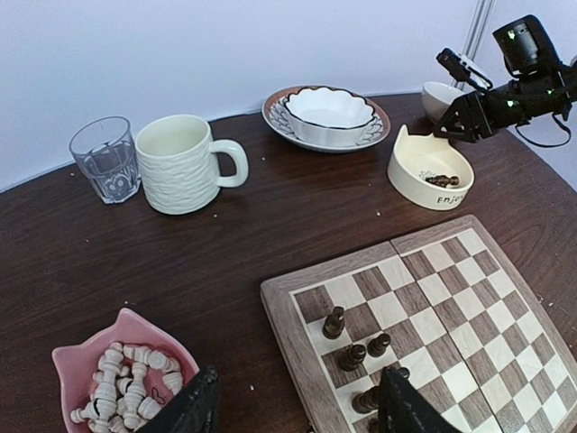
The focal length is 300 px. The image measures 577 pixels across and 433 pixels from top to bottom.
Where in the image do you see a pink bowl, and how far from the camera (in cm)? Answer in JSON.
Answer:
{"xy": [122, 374], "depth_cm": 20.3}

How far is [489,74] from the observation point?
643 millimetres

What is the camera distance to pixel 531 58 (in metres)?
0.249

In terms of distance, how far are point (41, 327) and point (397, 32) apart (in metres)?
0.786

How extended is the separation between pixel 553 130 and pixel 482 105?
0.426 meters

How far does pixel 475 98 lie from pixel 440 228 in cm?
18.2

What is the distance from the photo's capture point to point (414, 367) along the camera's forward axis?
0.741 feet

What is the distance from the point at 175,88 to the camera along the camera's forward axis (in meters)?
0.445

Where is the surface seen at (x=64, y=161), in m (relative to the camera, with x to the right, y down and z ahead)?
(-0.413, -0.112, 0.423)

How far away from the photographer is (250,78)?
1.630 ft

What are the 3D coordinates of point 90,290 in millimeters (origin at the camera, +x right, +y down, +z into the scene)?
(-223, 71, 272)

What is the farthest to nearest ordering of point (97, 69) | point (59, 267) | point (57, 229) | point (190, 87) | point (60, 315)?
point (190, 87), point (97, 69), point (57, 229), point (59, 267), point (60, 315)

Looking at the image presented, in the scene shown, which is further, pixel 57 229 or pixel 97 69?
pixel 97 69

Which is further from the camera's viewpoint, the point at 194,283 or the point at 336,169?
the point at 336,169

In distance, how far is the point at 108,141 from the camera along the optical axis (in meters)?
0.335

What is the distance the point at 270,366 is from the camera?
24.5 cm

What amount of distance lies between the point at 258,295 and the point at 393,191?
235 mm

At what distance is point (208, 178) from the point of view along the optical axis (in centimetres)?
33.9
